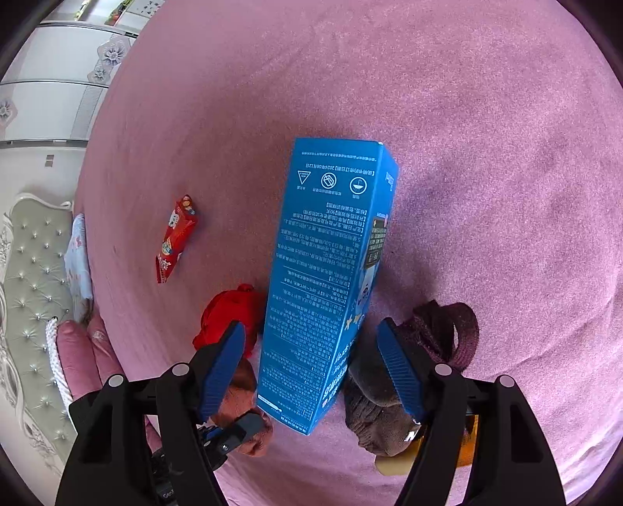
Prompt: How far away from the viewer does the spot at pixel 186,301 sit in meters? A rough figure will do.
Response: 0.28

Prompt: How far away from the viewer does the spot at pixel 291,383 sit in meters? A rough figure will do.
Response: 0.14

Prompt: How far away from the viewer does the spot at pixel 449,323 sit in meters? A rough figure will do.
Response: 0.11

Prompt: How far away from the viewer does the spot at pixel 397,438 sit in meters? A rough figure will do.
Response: 0.12

